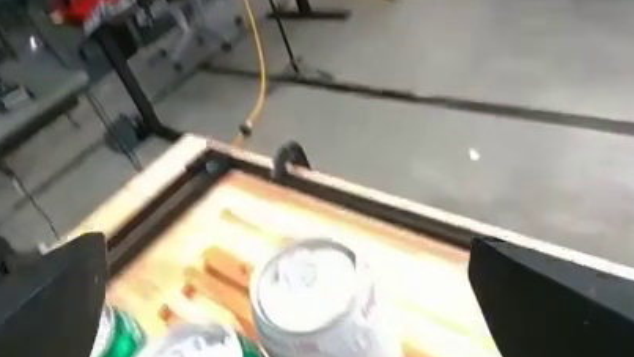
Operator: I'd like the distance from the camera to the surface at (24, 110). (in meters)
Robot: 0.98 m
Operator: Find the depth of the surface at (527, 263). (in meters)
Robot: 0.09 m
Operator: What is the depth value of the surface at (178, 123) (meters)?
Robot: 2.93 m
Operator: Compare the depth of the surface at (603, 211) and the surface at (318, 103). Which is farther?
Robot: the surface at (318, 103)
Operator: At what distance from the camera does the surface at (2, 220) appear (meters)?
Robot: 2.60 m
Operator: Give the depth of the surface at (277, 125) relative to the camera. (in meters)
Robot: 2.59 m
